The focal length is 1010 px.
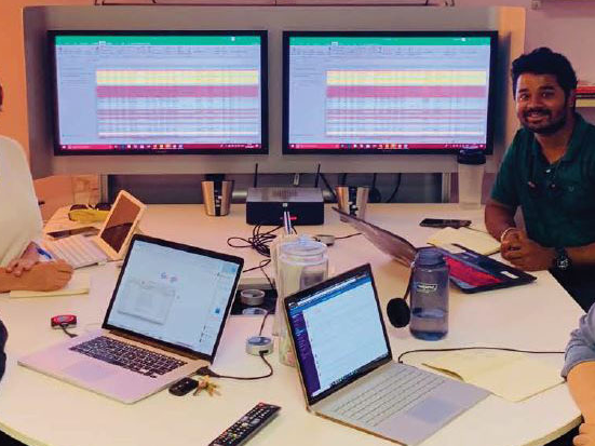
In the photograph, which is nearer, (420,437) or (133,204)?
(420,437)

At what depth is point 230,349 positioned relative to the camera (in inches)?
85.0

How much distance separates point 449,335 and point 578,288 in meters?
0.85

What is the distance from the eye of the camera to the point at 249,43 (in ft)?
11.1

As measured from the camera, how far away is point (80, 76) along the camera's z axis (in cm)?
338

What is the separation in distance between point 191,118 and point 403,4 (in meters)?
0.87

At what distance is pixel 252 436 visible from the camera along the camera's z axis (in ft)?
5.69

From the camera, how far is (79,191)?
3672 mm

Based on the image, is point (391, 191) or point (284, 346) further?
point (391, 191)

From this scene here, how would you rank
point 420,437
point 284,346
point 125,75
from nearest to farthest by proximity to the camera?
1. point 420,437
2. point 284,346
3. point 125,75

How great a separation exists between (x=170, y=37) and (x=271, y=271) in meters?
1.05

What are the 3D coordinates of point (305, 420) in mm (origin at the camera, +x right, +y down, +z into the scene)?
(14, 356, 1818)

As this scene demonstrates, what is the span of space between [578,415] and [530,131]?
1.44 metres

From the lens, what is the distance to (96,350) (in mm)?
2115

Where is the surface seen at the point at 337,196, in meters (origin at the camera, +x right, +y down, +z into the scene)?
(0.13, -0.09, 3.39)

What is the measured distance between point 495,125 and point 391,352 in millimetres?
1601

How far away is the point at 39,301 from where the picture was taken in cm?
247

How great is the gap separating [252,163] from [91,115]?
57 centimetres

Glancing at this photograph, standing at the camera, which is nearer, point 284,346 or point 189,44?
point 284,346

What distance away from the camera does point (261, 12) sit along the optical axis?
3.42 meters

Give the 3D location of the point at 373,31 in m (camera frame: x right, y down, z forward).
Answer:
(0.25, -0.63, 3.39)

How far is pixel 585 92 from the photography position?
3.64 m

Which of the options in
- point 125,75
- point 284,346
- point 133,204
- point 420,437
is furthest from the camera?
point 125,75
